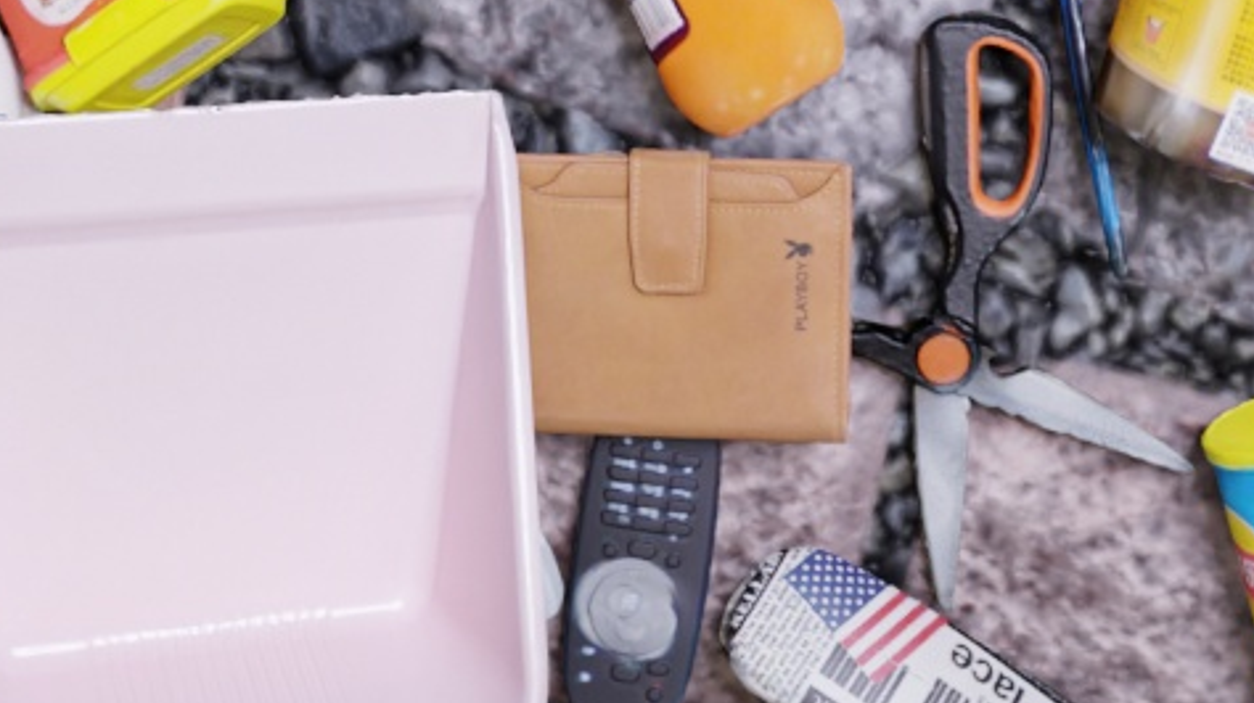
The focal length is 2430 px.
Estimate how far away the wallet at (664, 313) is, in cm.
87.7
